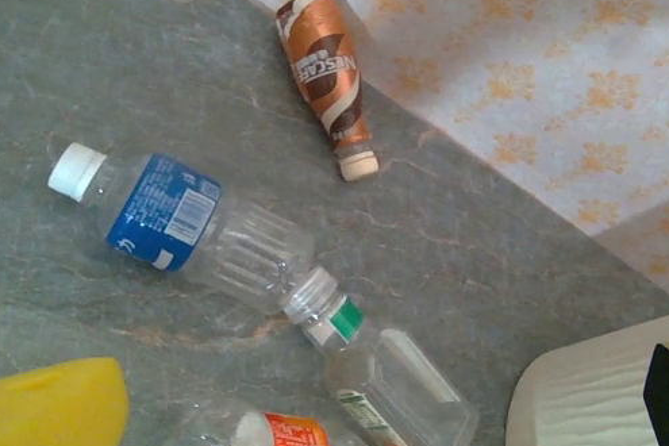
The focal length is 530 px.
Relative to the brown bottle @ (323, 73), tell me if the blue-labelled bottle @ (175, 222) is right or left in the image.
left

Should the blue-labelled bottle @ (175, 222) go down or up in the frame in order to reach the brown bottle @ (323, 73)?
up

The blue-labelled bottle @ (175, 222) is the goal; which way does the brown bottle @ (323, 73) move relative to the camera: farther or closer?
closer

